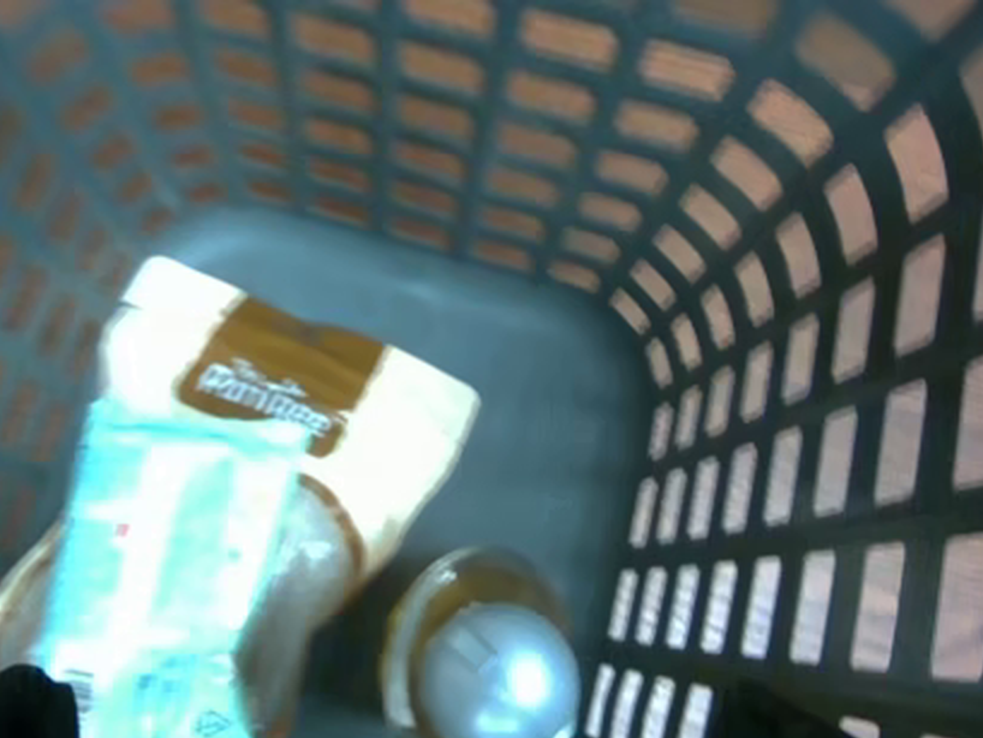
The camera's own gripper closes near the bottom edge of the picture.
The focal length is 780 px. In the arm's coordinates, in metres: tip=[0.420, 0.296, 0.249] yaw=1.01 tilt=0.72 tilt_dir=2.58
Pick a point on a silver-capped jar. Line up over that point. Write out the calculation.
Silver-capped jar: at (491, 674)
Spot straight below the gripper: (379, 664)
Error right in the image ≈ 0.022 m
Error up in the image ≈ 0.002 m
Image right, in the arm's axes = (cos(yaw), sin(yaw)) = (cos(1.01), sin(1.01)) = (0.532, 0.847)
Image up, in the arm's axes = (-sin(yaw), cos(yaw)) = (-0.847, 0.532)
Move = error right × image right + error up × image up = 0.022 × (0.532, 0.847) + 0.002 × (-0.847, 0.532) = (0.010, 0.020) m
New position = tip + move = (0.420, 0.296) + (0.010, 0.020) = (0.430, 0.316) m
Length of the move = √(0.010² + 0.020²) = 0.022 m
Lined up to begin with (within 0.02 m)? 0.022 ≥ 0.02, so no
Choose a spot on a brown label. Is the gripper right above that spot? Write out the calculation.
Brown label: at (299, 395)
Spot straight below the gripper: (379, 664)
Error right in the image ≈ -0.033 m
Error up in the image ≈ 0.101 m
Image right, in the arm's axes = (cos(yaw), sin(yaw)) = (cos(1.01), sin(1.01)) = (0.532, 0.847)
Image up, in the arm's axes = (-sin(yaw), cos(yaw)) = (-0.847, 0.532)
Move = error right × image right + error up × image up = -0.033 × (0.532, 0.847) + 0.101 × (-0.847, 0.532) = (-0.103, 0.026) m
New position = tip + move = (0.420, 0.296) + (-0.103, 0.026) = (0.317, 0.322) m
Length of the move = √((-0.103)² + 0.026²) = 0.106 m
Lined up (within 0.02 m)? 0.106 ≥ 0.02, so no
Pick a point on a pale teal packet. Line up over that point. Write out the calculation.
Pale teal packet: at (179, 599)
Spot straight below the gripper: (379, 664)
Error right in the image ≈ -0.066 m
Error up in the image ≈ 0.021 m
Image right, in the arm's axes = (cos(yaw), sin(yaw)) = (cos(1.01), sin(1.01)) = (0.532, 0.847)
Image up, in the arm's axes = (-sin(yaw), cos(yaw)) = (-0.847, 0.532)
Move = error right × image right + error up × image up = -0.066 × (0.532, 0.847) + 0.021 × (-0.847, 0.532) = (-0.053, -0.045) m
New position = tip + move = (0.420, 0.296) + (-0.053, -0.045) = (0.367, 0.251) m
Length of the move = √((-0.053)² + (-0.045)²) = 0.070 m
Lined up to begin with (within 0.02 m)? 0.070 ≥ 0.02, so no
